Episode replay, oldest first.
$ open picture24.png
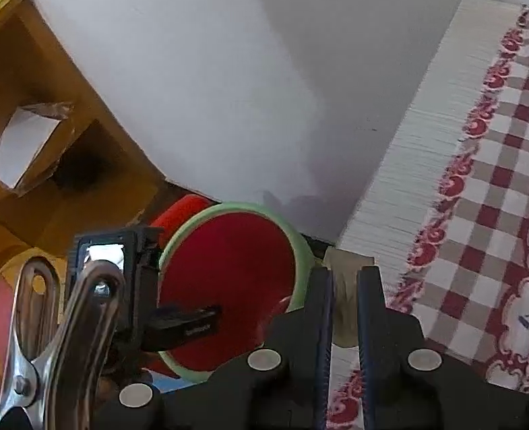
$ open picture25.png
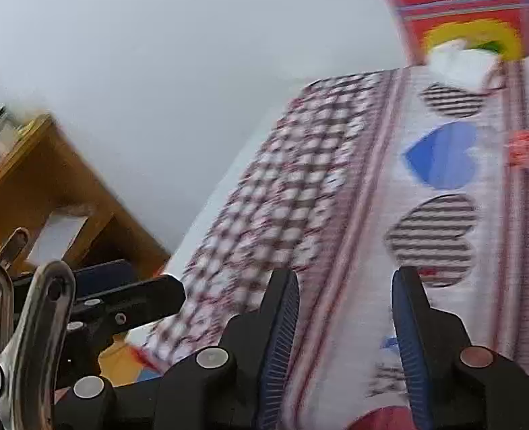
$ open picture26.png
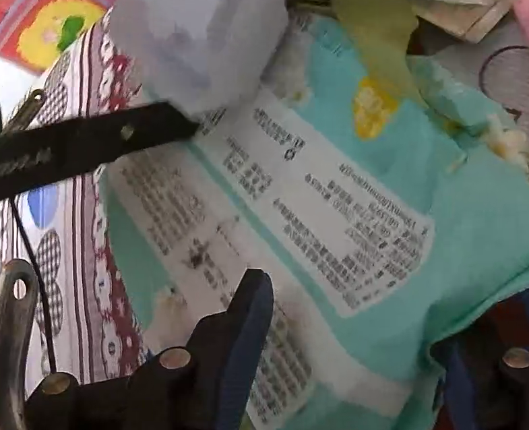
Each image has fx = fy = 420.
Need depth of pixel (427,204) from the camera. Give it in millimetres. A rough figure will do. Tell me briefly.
From the lens, pixel (427,204) is about 116 mm away.

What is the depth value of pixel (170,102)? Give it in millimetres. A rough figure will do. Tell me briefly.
The range from the camera to pixel (170,102) is 175 mm.

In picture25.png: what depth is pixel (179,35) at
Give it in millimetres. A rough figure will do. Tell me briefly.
Pixel (179,35) lies at roughly 592 mm from the camera.

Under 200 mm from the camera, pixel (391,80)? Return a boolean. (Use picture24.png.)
False

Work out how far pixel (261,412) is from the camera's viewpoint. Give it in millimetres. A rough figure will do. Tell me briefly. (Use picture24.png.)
Measured from the camera, pixel (261,412) is 76 mm away.

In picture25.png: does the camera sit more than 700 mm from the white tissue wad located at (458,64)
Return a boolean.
False

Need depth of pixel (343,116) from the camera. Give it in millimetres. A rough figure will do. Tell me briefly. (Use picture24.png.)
The distance from the camera to pixel (343,116) is 497 mm.

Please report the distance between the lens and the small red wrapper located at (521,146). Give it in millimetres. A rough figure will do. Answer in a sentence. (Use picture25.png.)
The small red wrapper located at (521,146) lies at roughly 269 mm from the camera.

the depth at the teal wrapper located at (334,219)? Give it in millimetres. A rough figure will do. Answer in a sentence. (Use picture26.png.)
The distance between the lens and the teal wrapper located at (334,219) is 137 mm.

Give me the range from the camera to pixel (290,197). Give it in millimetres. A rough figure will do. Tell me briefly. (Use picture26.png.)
The distance between the lens and pixel (290,197) is 150 mm.

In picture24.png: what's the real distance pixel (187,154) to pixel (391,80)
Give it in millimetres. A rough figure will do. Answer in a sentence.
Measured point to point, pixel (187,154) and pixel (391,80) are 611 mm apart.

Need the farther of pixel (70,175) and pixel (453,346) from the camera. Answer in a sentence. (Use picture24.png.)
Out of pixel (70,175) and pixel (453,346), the one further from the camera is pixel (70,175).

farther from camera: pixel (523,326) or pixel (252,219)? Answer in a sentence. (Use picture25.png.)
Of pixel (523,326) and pixel (252,219), the camera is farther from pixel (252,219).

